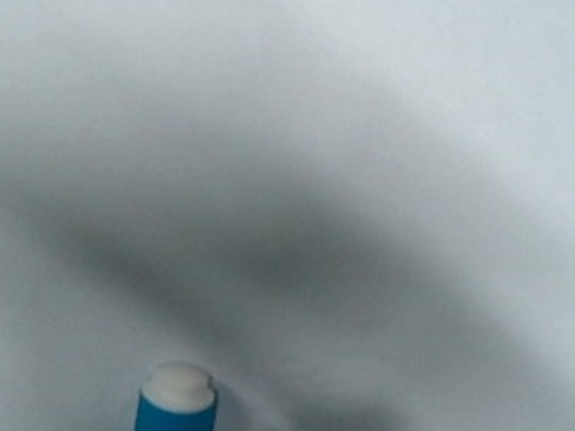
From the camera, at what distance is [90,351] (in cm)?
16.6

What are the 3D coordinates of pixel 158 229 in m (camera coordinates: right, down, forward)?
(-0.027, 0.003, 0.163)

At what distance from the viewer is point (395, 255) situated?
16.5cm

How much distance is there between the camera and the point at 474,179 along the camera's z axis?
16.4 cm

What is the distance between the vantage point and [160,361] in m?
0.167

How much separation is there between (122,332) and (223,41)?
65 millimetres

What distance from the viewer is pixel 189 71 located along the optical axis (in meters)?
0.159

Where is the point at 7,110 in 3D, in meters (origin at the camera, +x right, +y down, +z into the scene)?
(-0.058, -0.022, 0.158)

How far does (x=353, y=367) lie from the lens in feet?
0.553

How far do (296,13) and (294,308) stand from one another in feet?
0.200

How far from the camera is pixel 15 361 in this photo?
0.165 meters

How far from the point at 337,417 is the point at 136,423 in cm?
4.3

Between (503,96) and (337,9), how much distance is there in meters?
0.038

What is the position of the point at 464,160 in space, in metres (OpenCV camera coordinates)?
(0.036, -0.011, 0.163)

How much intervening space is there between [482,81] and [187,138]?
0.061 m

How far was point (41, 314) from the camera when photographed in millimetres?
164

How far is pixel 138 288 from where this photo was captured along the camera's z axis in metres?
0.164

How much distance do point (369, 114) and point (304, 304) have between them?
0.137 feet
